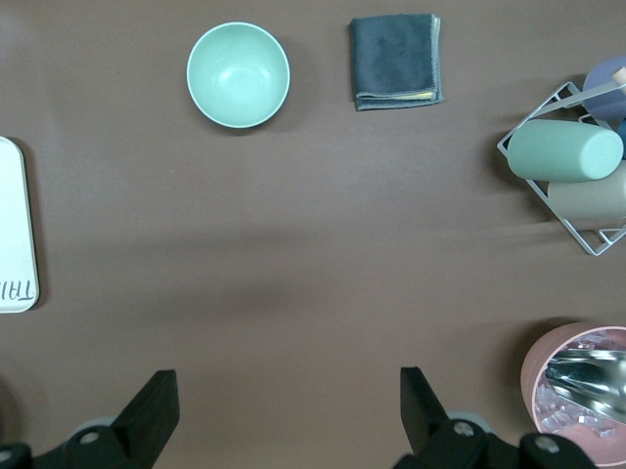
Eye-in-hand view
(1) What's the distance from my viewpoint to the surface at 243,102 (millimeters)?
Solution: Around 543 millimeters
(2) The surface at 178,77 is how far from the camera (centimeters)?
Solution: Around 54.8 centimeters
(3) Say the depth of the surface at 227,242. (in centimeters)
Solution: Around 57.4 centimeters
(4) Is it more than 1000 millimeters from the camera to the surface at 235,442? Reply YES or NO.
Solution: NO
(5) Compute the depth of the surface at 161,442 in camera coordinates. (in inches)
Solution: Around 5.3 inches
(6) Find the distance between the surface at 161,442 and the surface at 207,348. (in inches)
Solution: Around 19.1 inches
